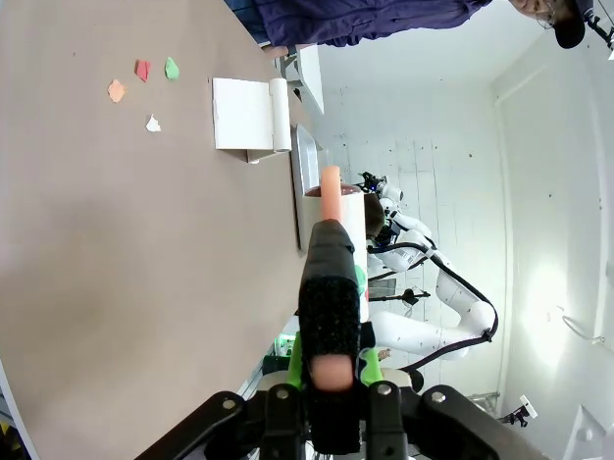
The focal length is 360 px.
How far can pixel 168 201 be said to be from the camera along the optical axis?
0.341 meters

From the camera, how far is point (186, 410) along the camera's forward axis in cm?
32.7

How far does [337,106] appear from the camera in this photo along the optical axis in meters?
4.215

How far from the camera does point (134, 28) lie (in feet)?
0.899

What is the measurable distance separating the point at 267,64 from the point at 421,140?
356.5 cm

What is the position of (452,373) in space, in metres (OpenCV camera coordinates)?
(1.799, 1.761, 3.898)

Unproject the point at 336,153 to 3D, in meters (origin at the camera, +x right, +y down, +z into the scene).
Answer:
(0.366, -0.937, 4.282)

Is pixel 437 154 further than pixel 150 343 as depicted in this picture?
Yes

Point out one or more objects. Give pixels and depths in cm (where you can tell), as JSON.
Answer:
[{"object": "roller", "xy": [337, 204]}, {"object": "scraps", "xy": [142, 69], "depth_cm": 29.2}]

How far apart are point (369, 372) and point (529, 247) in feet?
12.045

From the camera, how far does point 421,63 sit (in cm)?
339.0

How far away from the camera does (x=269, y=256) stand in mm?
672

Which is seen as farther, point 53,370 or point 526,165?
point 526,165

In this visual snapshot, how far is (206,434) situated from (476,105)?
14.480 ft

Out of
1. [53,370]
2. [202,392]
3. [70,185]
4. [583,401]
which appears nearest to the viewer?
[53,370]

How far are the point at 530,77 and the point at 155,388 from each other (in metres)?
3.554

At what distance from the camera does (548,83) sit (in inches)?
90.84

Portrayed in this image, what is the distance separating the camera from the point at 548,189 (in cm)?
258.0
